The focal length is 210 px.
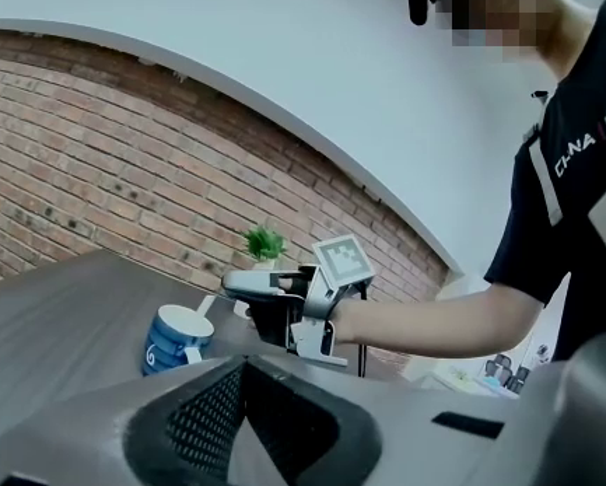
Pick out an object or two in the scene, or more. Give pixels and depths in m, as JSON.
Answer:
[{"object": "white straw", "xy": [205, 307], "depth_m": 0.271}, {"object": "cup", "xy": [174, 338], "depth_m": 0.188}]

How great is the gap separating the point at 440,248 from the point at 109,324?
151.6 cm

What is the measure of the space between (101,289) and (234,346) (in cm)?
31.8

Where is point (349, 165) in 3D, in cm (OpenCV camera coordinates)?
(19.6, -31.3, 86.7)

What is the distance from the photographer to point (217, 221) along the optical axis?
71.4cm

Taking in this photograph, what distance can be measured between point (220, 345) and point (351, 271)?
1.023 feet

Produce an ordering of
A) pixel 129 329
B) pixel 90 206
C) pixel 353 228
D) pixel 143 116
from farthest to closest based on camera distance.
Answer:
pixel 353 228 → pixel 143 116 → pixel 90 206 → pixel 129 329

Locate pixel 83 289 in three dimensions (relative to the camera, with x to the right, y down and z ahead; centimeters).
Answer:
(-41.1, 8.6, 25.9)

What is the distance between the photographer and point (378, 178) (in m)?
0.887

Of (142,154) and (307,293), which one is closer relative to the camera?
(307,293)

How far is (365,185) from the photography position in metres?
0.963

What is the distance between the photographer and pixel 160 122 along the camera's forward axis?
58.2 centimetres

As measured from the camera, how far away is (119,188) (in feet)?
1.743

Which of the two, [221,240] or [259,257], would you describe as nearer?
[259,257]

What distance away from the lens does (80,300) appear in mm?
227

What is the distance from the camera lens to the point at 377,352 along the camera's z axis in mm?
1215

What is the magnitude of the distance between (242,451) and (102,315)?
303mm

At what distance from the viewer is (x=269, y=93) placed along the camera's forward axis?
0.637 m
